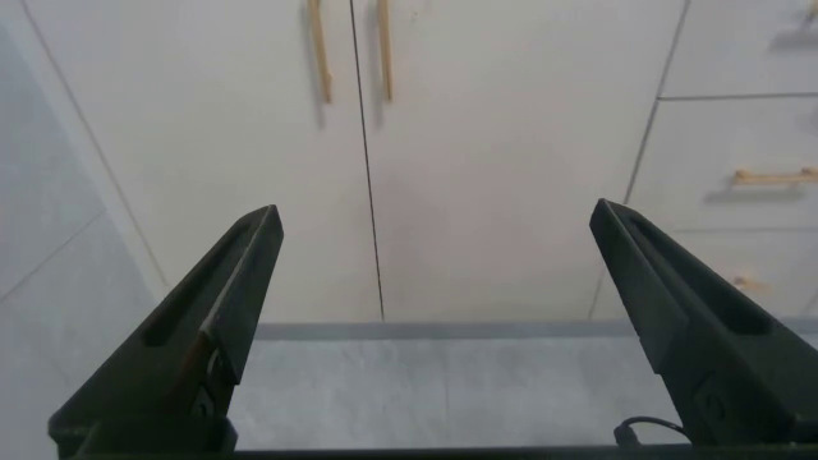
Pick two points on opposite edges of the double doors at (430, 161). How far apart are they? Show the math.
Physical size ~ 82.4 cm
Edges: (106, 161), (635, 161)
Size in pixels = 635 - 106 = 529 px
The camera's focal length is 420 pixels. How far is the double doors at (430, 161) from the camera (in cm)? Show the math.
Distance from the camera = focal length * physical size / size in pixels = 420 * 82.4 / 529 = 65.4 cm
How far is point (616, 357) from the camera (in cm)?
92.0
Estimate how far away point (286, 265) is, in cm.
77.1
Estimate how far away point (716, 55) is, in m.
0.555
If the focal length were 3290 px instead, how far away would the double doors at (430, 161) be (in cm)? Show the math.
Distance from the camera = focal length * physical size / size in pixels = 3290 * 82.4 / 529 = 512.5 cm
